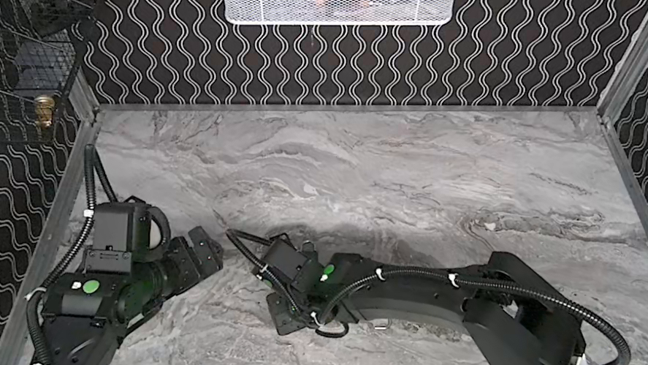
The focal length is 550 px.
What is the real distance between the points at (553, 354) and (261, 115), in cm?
82.7
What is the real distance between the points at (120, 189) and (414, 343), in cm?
63.9
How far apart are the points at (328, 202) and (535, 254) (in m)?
0.395
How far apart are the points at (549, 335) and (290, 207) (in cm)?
60.1
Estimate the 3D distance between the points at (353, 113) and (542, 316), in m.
0.738
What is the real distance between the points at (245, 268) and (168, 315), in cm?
29.3
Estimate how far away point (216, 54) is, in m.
1.160
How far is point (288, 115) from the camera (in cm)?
121.9
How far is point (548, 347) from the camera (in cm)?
52.7
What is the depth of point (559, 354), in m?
0.526
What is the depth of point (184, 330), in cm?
90.9
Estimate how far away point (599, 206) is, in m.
1.063
